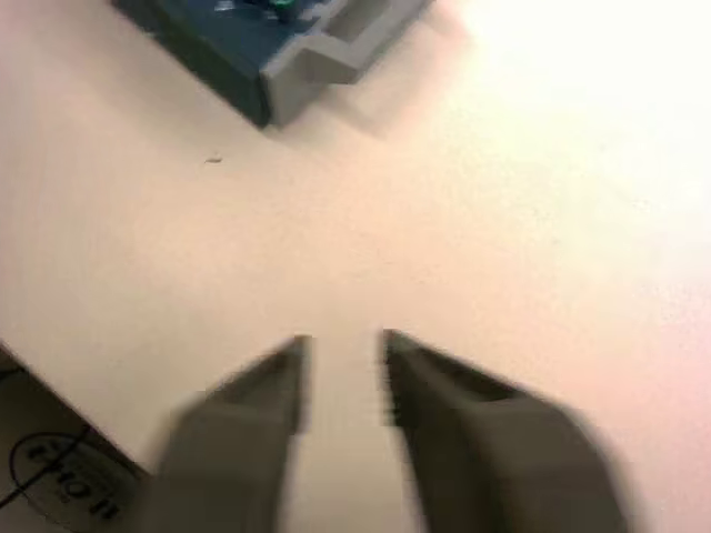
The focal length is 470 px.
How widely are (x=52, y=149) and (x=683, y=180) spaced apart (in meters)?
0.521

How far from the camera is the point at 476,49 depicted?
0.413 meters

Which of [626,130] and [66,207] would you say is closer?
[66,207]

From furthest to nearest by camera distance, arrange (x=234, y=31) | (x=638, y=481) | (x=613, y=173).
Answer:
1. (x=613, y=173)
2. (x=638, y=481)
3. (x=234, y=31)

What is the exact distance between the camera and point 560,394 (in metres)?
0.367

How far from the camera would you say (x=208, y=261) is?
36.8 cm

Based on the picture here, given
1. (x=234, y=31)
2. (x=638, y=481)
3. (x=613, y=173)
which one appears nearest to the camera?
(x=234, y=31)

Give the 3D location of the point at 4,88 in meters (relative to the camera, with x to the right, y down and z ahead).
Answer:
(-0.303, -0.154, 0.381)

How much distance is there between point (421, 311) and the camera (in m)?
0.372

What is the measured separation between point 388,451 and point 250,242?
0.627ft

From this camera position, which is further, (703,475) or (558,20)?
(558,20)

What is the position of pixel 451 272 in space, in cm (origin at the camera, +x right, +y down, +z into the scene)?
(7.4, 0.5, 37.8)

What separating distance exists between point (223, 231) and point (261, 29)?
0.151 metres

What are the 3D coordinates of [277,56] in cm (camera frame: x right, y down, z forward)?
(-5.2, -13.8, 30.6)

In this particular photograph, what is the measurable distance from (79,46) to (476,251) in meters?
0.381

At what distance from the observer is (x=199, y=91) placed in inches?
15.40

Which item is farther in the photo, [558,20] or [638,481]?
[558,20]

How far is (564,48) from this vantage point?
16.47 inches

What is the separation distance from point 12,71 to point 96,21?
0.084 meters

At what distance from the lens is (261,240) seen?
373 mm

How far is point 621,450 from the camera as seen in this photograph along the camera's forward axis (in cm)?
36.3

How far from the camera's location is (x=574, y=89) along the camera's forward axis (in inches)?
16.22

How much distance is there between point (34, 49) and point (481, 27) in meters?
0.390
